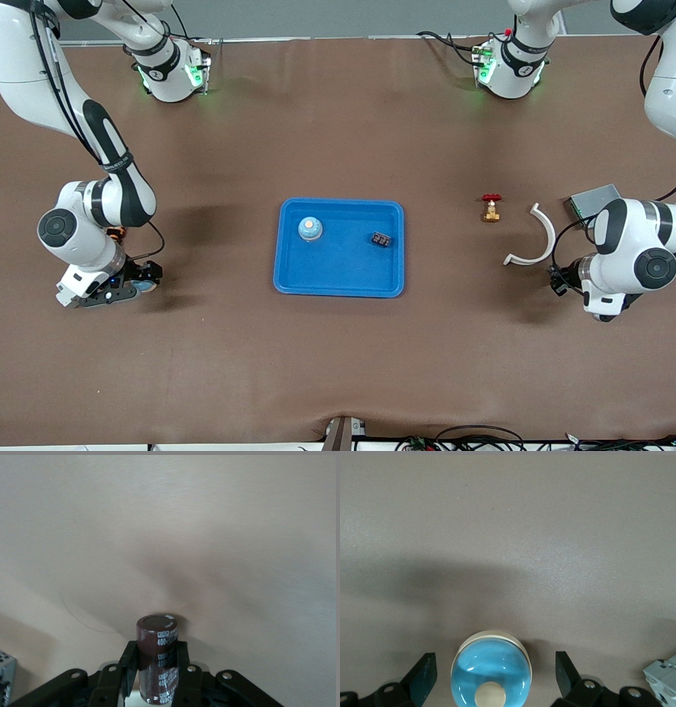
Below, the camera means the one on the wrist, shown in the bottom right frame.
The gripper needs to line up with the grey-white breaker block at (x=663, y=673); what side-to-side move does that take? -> About 0.131 m right.
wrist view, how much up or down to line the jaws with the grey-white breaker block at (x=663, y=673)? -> Moving 0.011 m down aligns it.
